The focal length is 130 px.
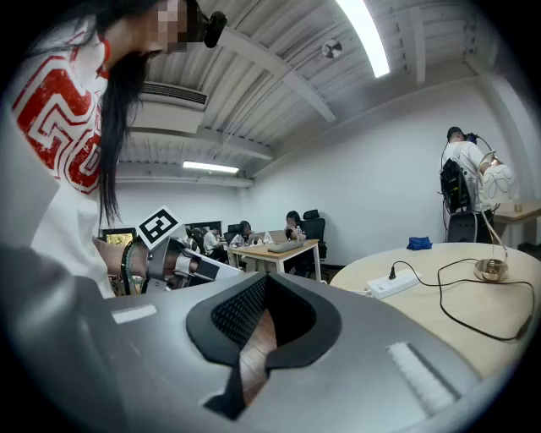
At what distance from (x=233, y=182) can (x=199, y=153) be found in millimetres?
1125

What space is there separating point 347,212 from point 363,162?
2.609ft

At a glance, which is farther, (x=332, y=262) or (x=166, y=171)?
(x=166, y=171)

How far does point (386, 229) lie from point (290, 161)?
6.935 feet

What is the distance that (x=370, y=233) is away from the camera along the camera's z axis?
1561mm

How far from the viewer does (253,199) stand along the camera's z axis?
3.550 m

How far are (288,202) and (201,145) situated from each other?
220.4 centimetres

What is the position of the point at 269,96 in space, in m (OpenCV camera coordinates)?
(-0.021, -1.678, 1.467)

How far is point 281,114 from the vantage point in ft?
6.066

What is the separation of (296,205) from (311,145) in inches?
46.97

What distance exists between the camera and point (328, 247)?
6.738 feet

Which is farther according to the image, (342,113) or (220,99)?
(342,113)

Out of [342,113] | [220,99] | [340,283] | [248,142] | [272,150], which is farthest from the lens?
[272,150]

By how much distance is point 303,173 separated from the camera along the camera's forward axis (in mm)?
2339

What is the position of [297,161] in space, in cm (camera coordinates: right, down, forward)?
(54.4, -100.9, 240.6)

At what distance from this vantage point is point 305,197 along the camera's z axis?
2342 millimetres

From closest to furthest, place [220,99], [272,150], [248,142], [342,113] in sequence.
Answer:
[220,99], [342,113], [248,142], [272,150]

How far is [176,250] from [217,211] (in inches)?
142.44

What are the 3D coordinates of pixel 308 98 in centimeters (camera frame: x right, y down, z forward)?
(50.5, -154.0, 133.8)

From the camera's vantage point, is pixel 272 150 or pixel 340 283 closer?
pixel 340 283

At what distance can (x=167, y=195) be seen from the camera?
2.708m

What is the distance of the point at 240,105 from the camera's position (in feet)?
5.001

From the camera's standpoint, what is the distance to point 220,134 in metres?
2.029
